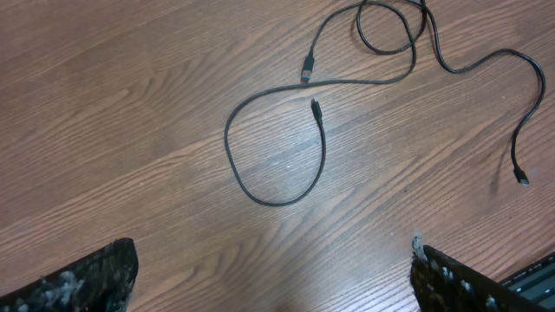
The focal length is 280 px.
Only counting the approach direction, the small plug @ (x=309, y=60) is forward of the fingertip plane by 38.2 cm.
Measured left/right from the fingertips, the small plug @ (x=309, y=60) sits 4.7 cm to the right.
In the tool frame, the up-or-down offset from the tool line to the small plug @ (x=309, y=60) is 1.4 cm up.
